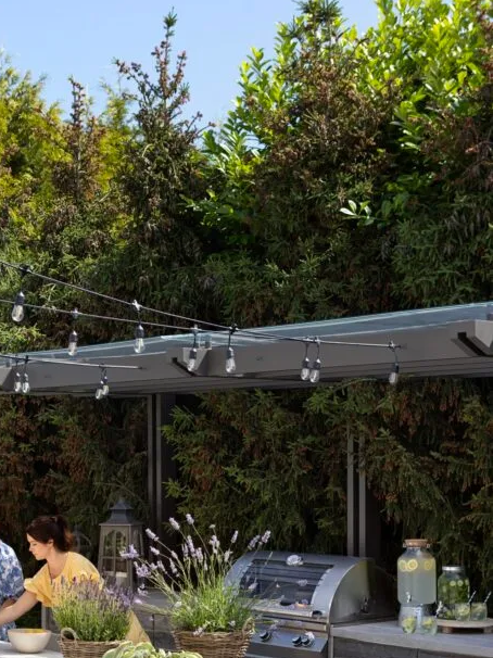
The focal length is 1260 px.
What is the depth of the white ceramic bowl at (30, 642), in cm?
730.1
